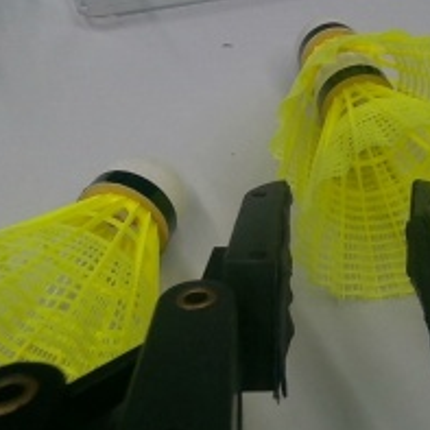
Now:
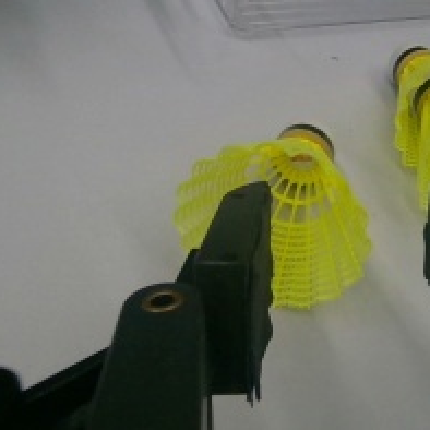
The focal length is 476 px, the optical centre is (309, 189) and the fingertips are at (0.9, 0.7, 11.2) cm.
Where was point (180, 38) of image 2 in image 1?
[6, 35]
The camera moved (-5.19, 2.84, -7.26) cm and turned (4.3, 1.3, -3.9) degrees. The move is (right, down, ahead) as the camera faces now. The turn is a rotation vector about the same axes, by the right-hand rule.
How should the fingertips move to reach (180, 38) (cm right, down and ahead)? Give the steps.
In image 1: (6, 35)
Lens distortion: small
With the camera's turn undone = (6, 35) rotated by (-4.3, -1.3, 3.9) degrees = (8, 51)
Shift in x = 8 - 180 = -172 px
Pixels from centre = 8 - 309 = -301 px
Depth = (focal length * move right - pixels from centre * move ahead) / shift = (476 * (-5.19) - (-301) * (-7.26)) / (-172) = (-2470.44 - 2185.26) / (-172) = -4655.7 / (-172) = 27.1 cm
Right of the camera = (x - centre x) * depth / focal length = (180 - 309) * 27.1 / 476 = -7.3 cm
Down from the camera = (y - centre y) * depth / focal length = (38 - 189) * 27.1 / 476 = -8.6 cm
From the fingertips = (right, down, depth) - fingertips = (-7.3, -8.6, 27.1) - (0.9, 0.7, 11.2) = (-8.2, -9.3, 15.9) cm
Between the fingers? no
